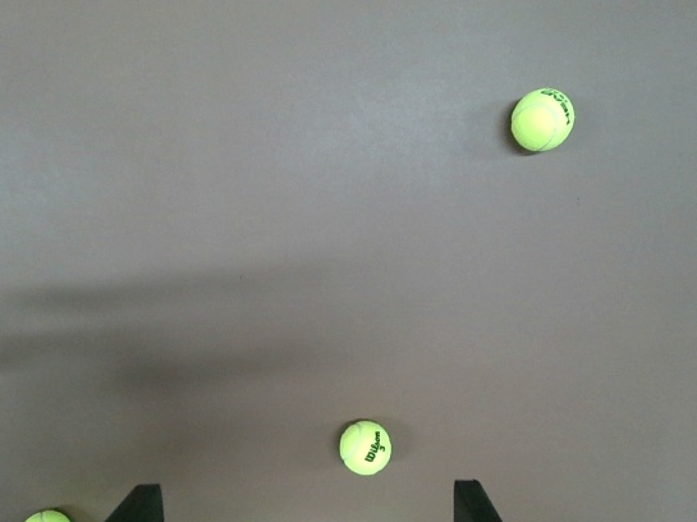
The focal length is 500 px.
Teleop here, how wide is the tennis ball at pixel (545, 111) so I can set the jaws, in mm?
Just about 65 mm.
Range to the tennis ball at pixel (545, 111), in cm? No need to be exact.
About 53 cm.
